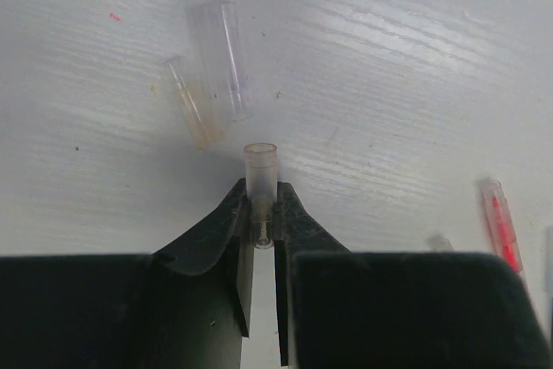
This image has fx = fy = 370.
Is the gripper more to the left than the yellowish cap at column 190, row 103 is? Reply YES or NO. NO
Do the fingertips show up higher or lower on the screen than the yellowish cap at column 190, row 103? lower
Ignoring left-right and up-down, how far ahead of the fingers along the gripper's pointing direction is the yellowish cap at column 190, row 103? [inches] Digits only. 0.6
